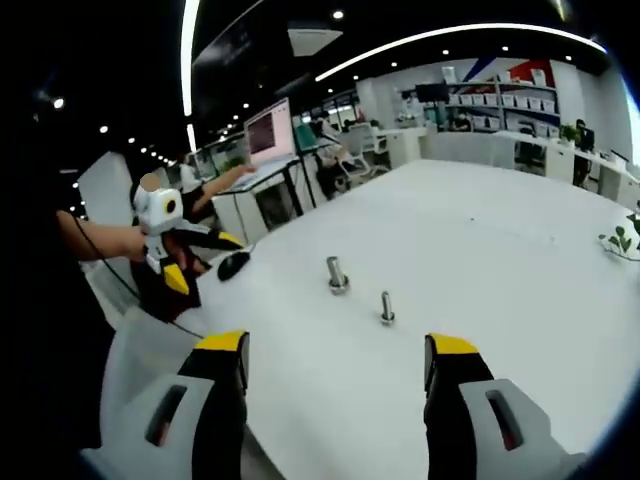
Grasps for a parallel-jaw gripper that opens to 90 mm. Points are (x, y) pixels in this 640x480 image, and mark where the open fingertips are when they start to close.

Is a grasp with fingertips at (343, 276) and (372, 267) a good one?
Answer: No

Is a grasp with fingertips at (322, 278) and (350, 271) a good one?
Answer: Yes

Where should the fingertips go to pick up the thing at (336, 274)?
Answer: [[321, 277], [349, 267]]

